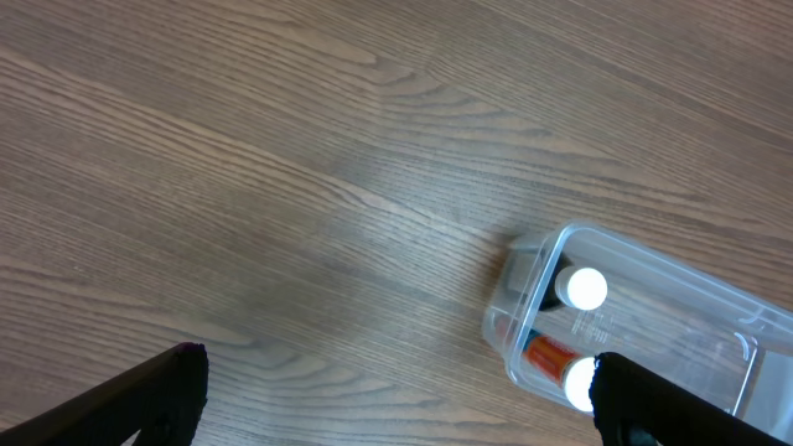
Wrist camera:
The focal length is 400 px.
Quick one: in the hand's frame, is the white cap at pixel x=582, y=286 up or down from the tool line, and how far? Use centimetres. down 9.1 cm
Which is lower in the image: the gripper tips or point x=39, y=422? point x=39, y=422
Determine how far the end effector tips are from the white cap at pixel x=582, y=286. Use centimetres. 22.7 cm
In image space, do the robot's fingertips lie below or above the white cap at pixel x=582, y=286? below
